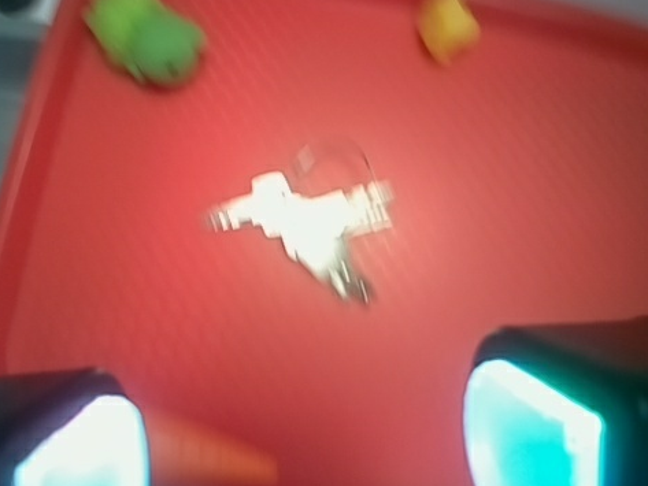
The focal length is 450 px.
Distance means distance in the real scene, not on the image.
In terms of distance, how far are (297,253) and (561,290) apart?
0.490 feet

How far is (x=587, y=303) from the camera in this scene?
0.834 ft

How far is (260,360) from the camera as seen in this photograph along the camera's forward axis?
0.239 m

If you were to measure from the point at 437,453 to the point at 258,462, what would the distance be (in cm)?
9.5

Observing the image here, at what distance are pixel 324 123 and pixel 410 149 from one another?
51 millimetres

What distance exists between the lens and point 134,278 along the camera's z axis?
0.790ft

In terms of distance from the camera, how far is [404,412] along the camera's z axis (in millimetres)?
240

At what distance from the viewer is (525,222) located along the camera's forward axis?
0.258m

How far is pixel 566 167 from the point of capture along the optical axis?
0.864ft

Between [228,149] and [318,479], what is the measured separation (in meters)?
0.184

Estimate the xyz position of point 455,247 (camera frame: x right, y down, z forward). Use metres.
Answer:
(0.073, 0.002, 0.253)

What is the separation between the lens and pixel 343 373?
0.241 meters

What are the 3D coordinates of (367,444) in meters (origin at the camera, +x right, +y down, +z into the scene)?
(0.023, 0.106, 0.237)

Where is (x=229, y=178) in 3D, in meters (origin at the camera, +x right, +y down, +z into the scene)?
(-0.053, -0.036, 0.250)

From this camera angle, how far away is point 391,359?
0.243m

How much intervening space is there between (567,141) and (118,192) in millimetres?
262

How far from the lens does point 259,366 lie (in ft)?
0.784

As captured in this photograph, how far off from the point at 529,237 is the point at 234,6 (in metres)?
0.219
